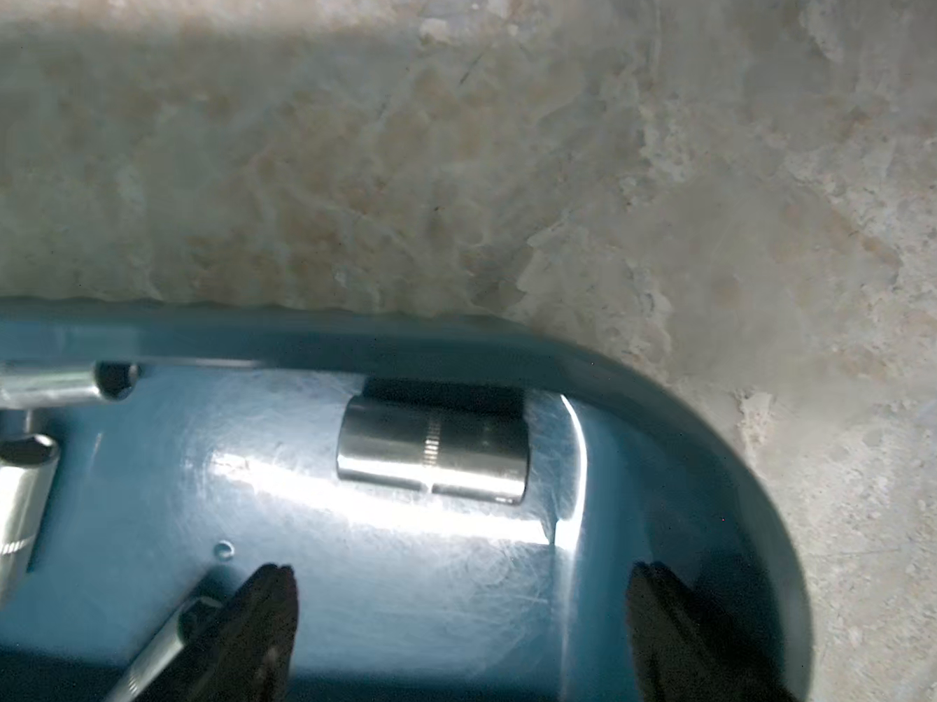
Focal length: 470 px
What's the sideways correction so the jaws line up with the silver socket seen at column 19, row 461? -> I'd say 117 mm to the left.
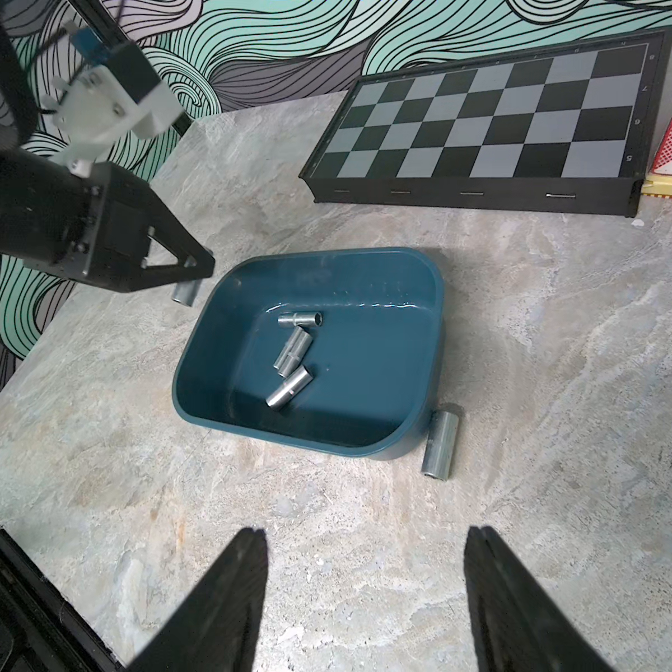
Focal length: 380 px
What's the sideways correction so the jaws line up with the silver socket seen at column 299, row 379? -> I'd say 57 mm to the left.
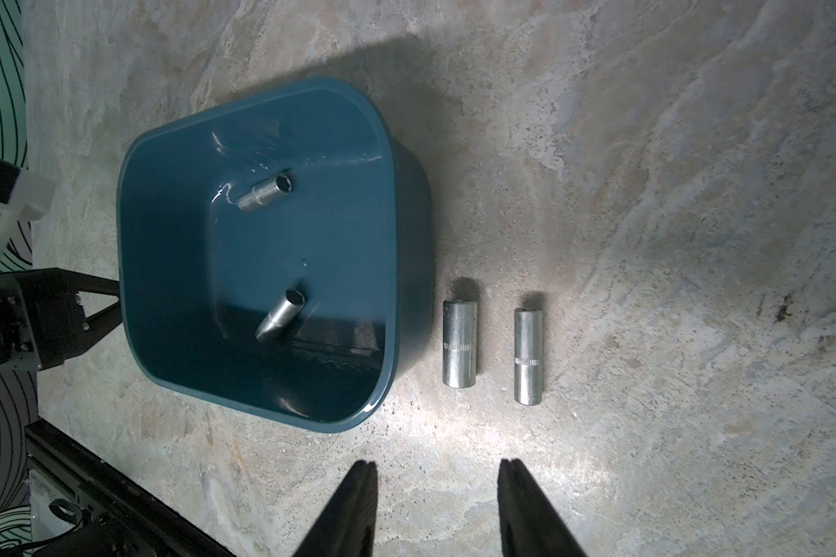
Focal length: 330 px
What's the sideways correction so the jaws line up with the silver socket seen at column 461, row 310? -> I'd say 15 mm to the right.
